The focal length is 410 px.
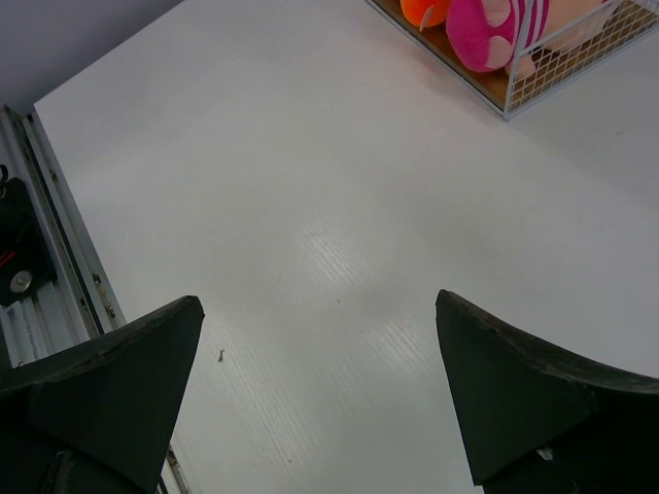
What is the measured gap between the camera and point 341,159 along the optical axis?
1.491ft

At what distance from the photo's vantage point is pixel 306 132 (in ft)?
1.591

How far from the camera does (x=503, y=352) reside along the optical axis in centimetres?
8.9

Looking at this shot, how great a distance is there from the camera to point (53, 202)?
54.5 cm

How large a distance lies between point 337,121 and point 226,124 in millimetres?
150

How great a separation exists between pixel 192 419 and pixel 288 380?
9.8cm

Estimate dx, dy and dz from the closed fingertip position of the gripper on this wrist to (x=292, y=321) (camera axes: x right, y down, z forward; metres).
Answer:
(-0.031, 0.049, 0.238)

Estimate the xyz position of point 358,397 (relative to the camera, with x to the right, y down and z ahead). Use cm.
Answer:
(2.3, 12.5, 34.3)

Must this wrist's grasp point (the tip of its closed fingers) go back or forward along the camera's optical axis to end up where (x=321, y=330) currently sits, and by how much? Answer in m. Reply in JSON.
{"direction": "forward", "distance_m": 0.227}

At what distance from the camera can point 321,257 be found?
408mm

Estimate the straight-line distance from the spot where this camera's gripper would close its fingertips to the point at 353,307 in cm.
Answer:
23.3

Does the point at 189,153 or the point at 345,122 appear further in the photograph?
the point at 189,153

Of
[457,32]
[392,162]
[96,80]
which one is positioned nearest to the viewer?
[457,32]

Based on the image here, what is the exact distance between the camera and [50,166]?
0.583 meters

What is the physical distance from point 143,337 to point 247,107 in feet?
1.563

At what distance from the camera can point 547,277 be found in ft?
1.139

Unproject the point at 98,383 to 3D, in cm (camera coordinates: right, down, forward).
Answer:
(-4.9, 2.8, 8.4)

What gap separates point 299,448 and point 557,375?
0.308 metres

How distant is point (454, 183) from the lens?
40.8 cm

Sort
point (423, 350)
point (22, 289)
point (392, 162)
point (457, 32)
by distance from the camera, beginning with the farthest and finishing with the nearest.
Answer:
1. point (22, 289)
2. point (392, 162)
3. point (457, 32)
4. point (423, 350)

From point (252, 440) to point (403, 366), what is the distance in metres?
0.144

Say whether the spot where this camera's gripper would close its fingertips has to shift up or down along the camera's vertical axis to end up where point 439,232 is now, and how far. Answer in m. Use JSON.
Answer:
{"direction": "up", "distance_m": 0.036}

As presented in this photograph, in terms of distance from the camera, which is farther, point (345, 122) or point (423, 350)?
point (345, 122)

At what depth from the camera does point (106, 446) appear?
8.7 cm

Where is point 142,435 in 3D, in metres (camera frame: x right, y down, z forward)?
(-0.048, 0.047, 0.103)

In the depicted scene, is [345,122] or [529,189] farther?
[345,122]

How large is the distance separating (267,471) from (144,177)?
0.381 meters
